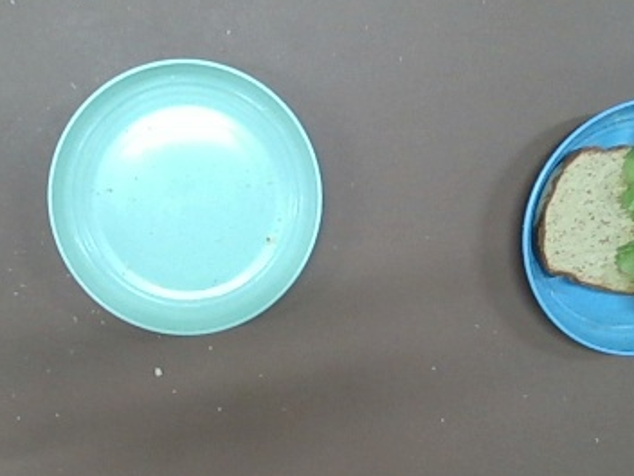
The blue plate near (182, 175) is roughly 198 mm across.
